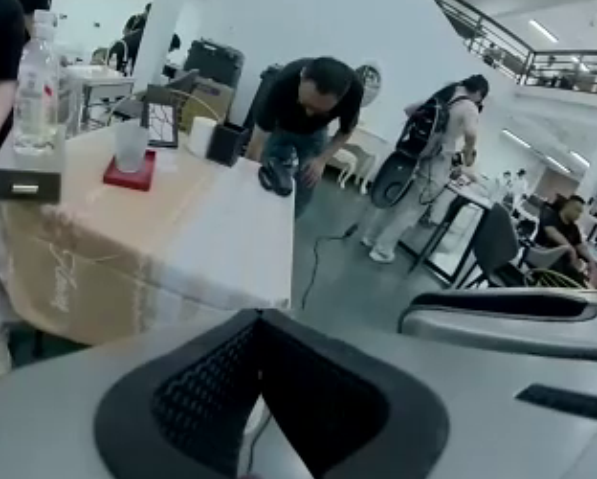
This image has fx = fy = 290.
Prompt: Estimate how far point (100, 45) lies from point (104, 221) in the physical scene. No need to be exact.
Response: 18 ft.

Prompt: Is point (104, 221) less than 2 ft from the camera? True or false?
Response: True.

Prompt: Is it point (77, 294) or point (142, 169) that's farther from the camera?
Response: Point (142, 169).

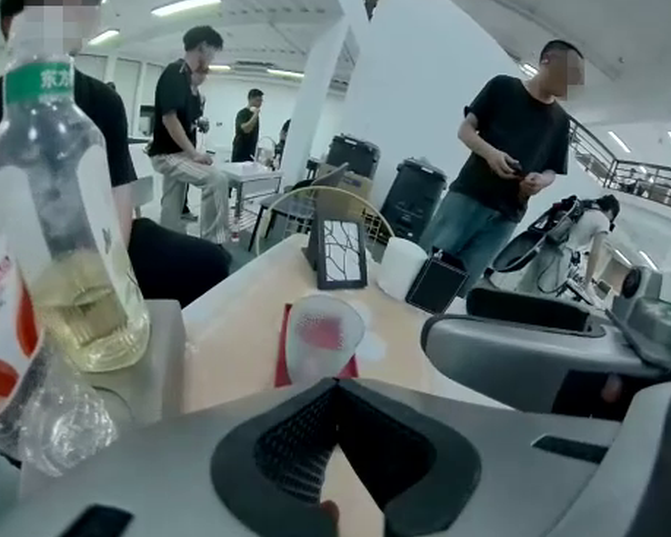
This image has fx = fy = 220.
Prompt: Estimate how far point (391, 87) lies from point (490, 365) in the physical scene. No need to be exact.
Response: 11 ft.

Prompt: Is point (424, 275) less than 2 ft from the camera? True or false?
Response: True.

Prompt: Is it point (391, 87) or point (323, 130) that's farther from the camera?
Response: Point (323, 130).

